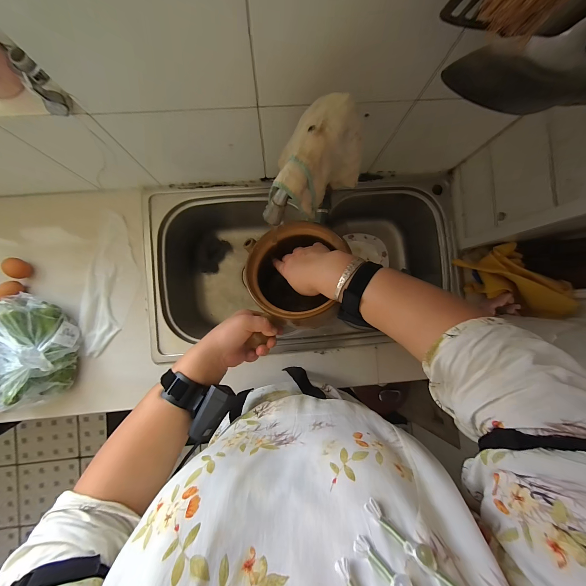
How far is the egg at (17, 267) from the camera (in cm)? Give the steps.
Endpoints: (0, 265), (34, 272)
True span ~ 7.8 cm
Span in the image = sqrt((34 - 0)**2 + (272 - 265)**2) = 35 px
Focal length ~ 250 px
Distance = focal length * true span / span in the image = 250 * 7.8 / 35 = 55.7 cm
